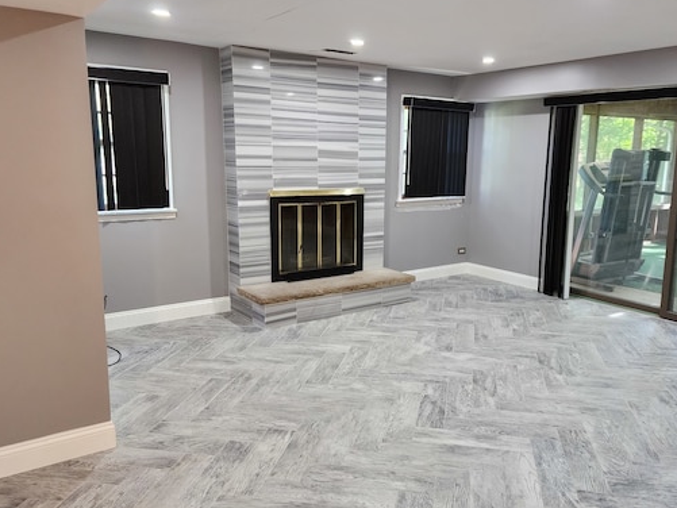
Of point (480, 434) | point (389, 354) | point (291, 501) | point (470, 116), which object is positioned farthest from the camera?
point (470, 116)

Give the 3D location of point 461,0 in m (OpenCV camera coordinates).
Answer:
(0.71, -1.45, 3.14)

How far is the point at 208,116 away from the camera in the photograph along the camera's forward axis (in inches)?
198

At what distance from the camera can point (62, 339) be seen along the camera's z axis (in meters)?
2.75

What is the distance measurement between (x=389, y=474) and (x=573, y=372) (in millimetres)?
1915

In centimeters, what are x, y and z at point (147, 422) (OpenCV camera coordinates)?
(-107, 95, 319)

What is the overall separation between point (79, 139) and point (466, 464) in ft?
7.97

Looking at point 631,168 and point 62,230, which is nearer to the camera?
point 62,230

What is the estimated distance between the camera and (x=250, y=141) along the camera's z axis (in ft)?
16.5

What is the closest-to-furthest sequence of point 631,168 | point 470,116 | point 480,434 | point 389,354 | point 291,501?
point 291,501
point 480,434
point 389,354
point 631,168
point 470,116

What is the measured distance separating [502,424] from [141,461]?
195cm

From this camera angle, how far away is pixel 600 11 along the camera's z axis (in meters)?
3.24

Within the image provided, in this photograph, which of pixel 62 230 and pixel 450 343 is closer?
pixel 62 230

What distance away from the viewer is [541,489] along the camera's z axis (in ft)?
8.22

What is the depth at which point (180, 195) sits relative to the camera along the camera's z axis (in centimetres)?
499

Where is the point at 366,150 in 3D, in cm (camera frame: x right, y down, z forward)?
(30, -108, 578)

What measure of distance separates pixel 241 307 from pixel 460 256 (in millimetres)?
3046

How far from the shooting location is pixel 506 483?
2.56 meters

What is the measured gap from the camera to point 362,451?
2852mm

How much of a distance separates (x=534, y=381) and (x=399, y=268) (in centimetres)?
292

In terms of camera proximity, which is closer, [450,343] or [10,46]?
[10,46]

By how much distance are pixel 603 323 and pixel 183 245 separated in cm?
392

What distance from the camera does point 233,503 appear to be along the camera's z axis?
2.45m
